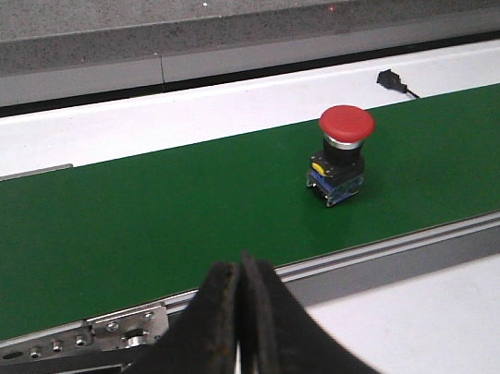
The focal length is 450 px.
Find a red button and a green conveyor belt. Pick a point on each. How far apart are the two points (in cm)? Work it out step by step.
Red button: pixel (346, 124), depth ≈ 31.4 cm
Green conveyor belt: pixel (75, 244), depth ≈ 34.2 cm
Gap in the image plane ≈ 21.5 cm
Depth gap = 34.2 - 31.4 = 2.8 cm
Total distance = √(gap in the image plane² + depth gap²) = √(21.5² + 2.8²) = 21.7 cm
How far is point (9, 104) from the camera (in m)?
0.56
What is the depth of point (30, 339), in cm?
29.1
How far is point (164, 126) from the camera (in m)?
0.54
